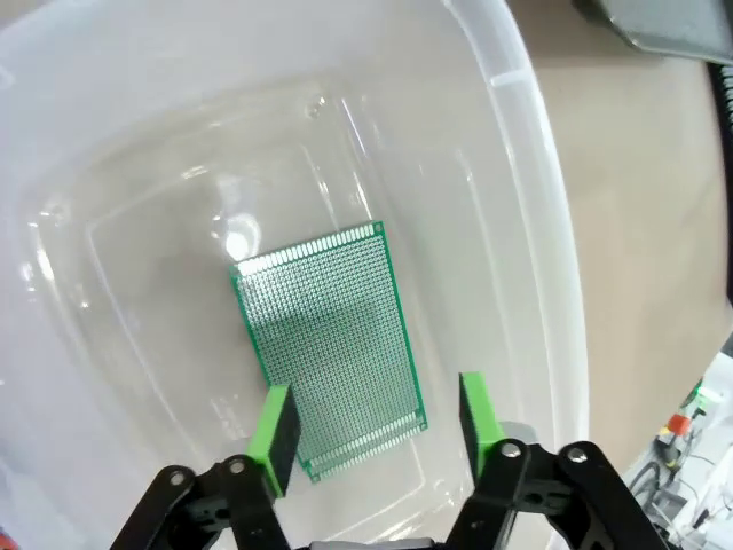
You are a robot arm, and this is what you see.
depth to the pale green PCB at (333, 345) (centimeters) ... 21.8
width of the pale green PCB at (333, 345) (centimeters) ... 8.3
